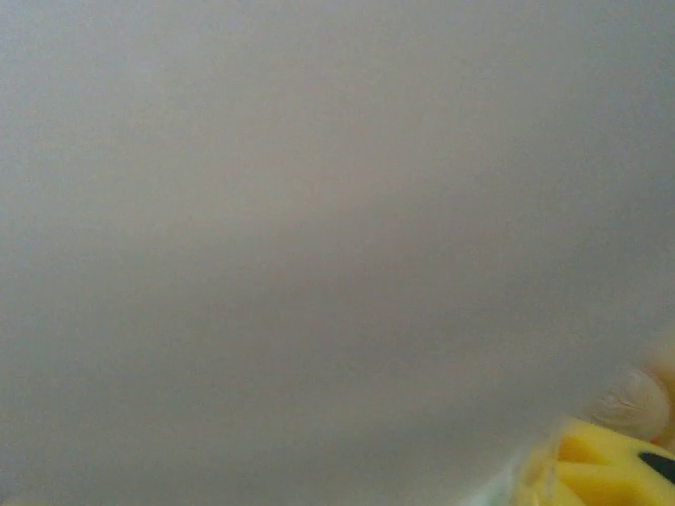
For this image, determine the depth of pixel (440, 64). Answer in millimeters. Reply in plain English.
Relative to the camera, pixel (440, 64) sits at a depth of 112 mm.
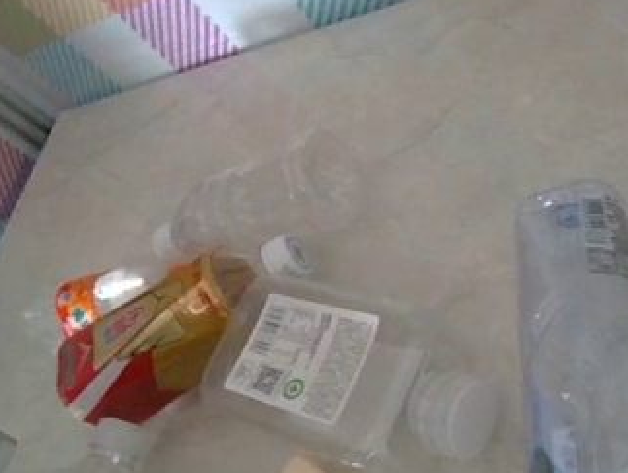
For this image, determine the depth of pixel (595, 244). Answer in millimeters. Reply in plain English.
Relative to the camera, pixel (595, 244) sits at a depth of 328 mm.
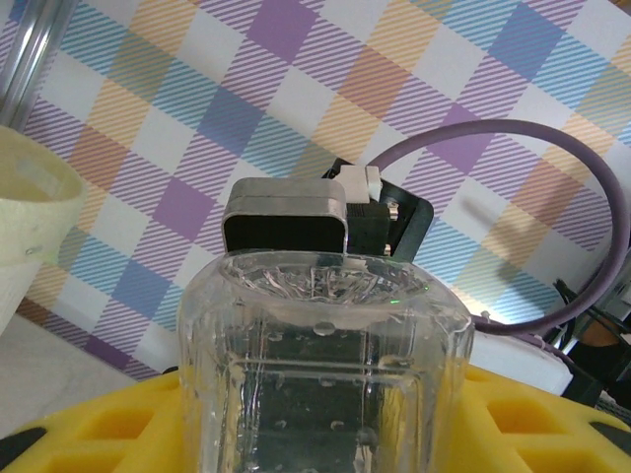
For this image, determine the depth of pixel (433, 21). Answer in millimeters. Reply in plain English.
Relative to the camera, pixel (433, 21) sits at a depth of 618 mm.
